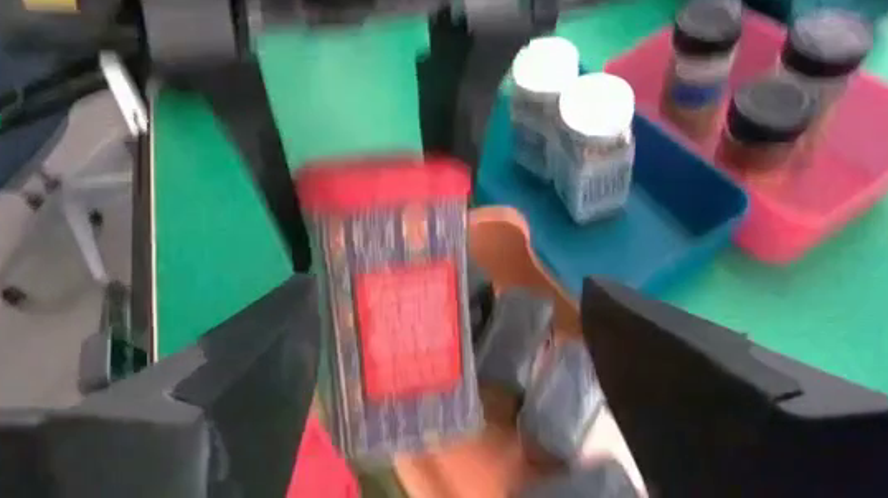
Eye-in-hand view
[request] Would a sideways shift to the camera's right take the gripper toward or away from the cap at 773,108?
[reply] toward
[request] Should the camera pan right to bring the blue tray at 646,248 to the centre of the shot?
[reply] yes
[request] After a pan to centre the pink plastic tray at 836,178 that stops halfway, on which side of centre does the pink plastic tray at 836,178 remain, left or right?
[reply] right
